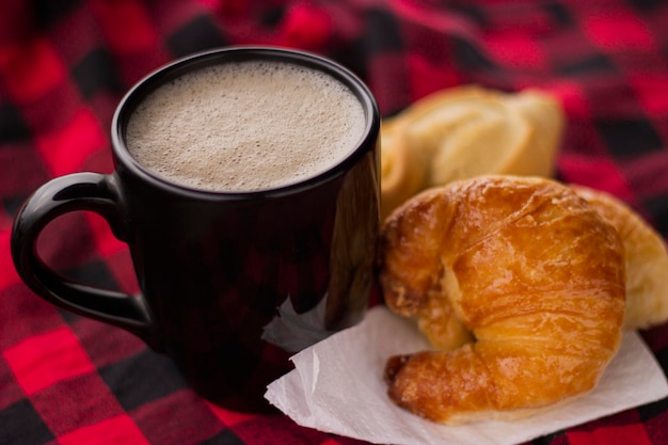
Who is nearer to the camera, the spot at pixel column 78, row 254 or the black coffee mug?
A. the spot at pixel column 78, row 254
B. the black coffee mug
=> B
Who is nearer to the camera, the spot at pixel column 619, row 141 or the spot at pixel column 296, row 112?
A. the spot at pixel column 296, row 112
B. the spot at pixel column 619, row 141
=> A
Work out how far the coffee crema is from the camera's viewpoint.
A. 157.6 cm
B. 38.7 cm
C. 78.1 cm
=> B
